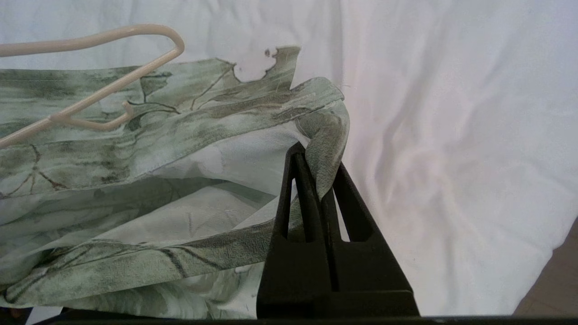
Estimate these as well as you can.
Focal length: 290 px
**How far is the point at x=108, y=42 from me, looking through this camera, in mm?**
Close to 409 millimetres.

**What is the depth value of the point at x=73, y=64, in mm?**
Approximately 439 millimetres.

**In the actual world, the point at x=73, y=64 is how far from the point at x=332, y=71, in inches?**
I'd say 15.9 inches.

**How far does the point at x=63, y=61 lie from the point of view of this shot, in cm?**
Maybe 44.4 centimetres.

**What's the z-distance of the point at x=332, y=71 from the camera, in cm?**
29.4 centimetres.

